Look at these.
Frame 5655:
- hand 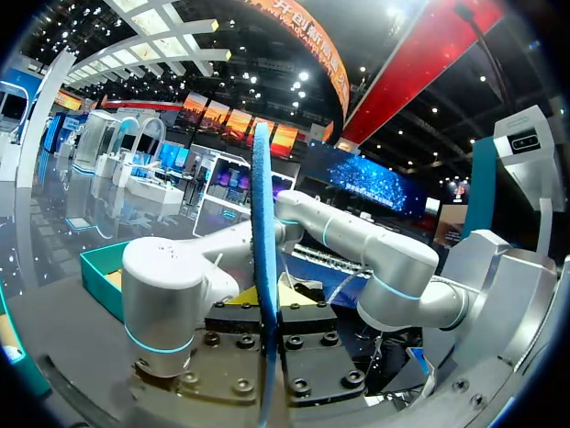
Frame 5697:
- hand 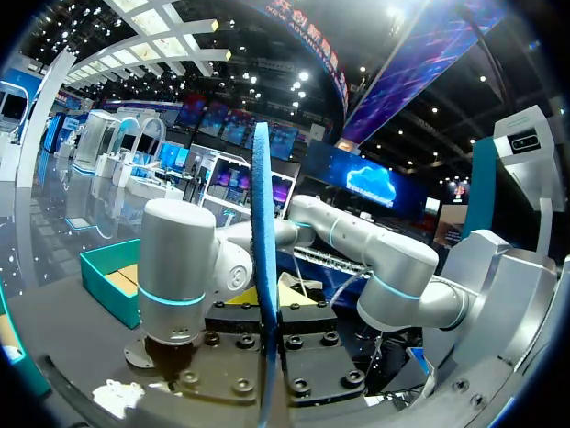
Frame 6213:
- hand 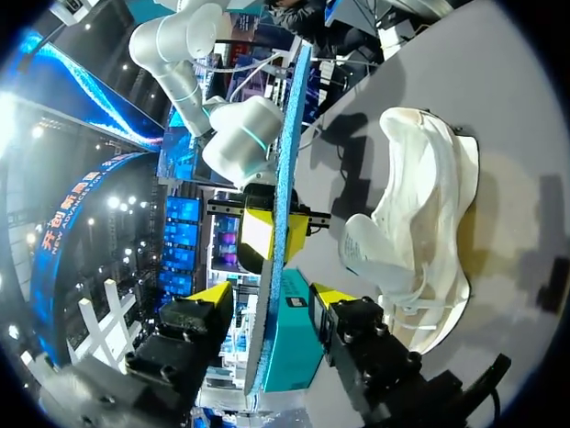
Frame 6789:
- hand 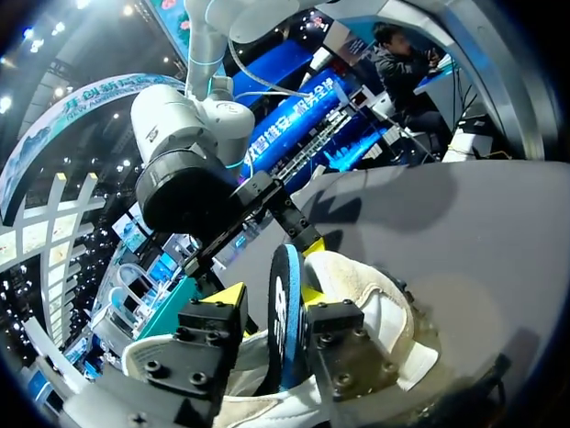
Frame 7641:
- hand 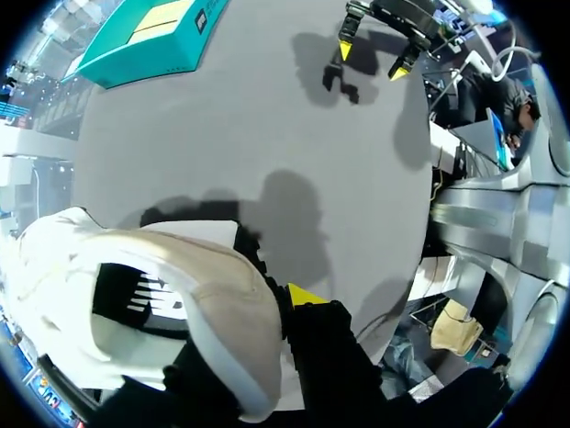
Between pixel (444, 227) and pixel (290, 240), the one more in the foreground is pixel (290, 240).
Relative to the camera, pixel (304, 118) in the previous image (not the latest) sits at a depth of 7 feet.
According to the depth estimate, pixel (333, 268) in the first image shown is 8 feet from the camera.
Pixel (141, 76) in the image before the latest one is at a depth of 9 feet.
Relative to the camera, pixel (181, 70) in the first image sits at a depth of 15 feet.
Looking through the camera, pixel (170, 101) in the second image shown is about 20 feet away.
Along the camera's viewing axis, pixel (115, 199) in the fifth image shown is 1 foot out.
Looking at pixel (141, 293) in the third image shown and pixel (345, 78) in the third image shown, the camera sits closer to pixel (345, 78) in the third image shown.
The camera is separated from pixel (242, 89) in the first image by 19 feet.
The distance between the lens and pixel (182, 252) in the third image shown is 20 feet.
